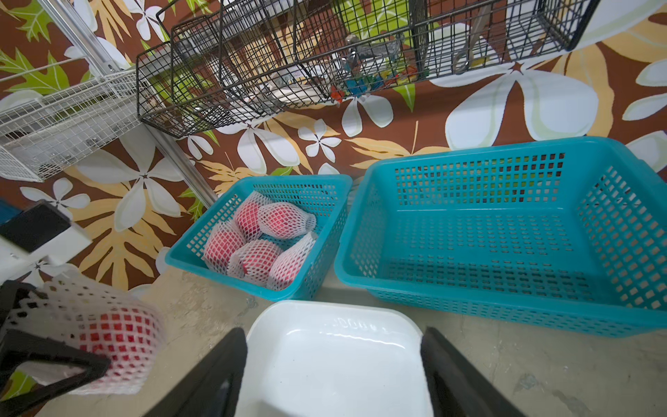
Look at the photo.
1. How far apart sideways are the gripper tips and the teal basket near [318, 193], and in what direction?
3.4 centimeters left
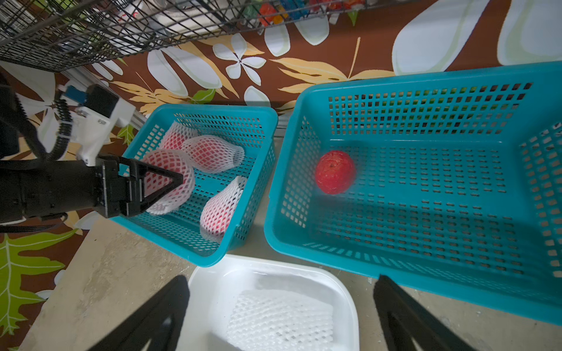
2. How far apart sideways are the gripper tips and the teal basket near [445, 218], and in what direction?
23.7 centimeters right
